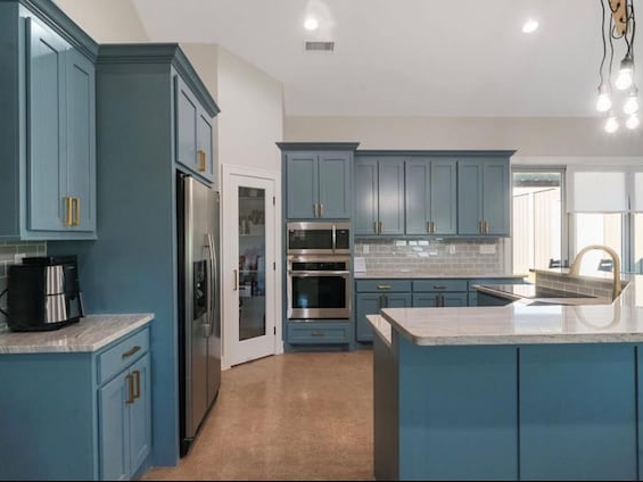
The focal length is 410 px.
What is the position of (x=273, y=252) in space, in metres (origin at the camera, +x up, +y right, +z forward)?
(-0.13, -0.51, 4.32)

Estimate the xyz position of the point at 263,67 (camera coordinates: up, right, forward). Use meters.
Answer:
(1.83, -0.61, 4.30)

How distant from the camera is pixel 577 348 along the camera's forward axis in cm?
162

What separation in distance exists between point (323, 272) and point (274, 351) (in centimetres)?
100

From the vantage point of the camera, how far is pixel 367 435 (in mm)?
2611

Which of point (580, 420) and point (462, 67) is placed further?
point (462, 67)

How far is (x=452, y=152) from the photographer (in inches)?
191

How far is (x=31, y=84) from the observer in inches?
69.1

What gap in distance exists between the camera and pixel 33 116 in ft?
5.80

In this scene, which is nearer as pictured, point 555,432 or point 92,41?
point 555,432

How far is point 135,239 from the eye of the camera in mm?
2262

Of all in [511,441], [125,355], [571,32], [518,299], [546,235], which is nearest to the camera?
[511,441]

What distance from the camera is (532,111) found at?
519 cm

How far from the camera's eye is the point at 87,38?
211cm

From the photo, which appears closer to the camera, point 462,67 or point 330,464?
point 330,464

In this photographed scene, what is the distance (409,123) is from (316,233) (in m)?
1.97

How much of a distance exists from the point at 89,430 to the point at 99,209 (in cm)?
114

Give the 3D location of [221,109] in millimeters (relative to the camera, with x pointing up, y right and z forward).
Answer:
(1259, -962, 3898)

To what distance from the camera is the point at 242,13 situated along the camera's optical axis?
368cm

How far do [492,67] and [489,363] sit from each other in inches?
154

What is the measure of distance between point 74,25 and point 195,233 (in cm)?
121

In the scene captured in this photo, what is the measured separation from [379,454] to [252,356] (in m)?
2.40

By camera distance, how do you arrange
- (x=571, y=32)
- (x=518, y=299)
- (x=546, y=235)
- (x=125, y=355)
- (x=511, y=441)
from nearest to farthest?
(x=511, y=441)
(x=125, y=355)
(x=518, y=299)
(x=571, y=32)
(x=546, y=235)
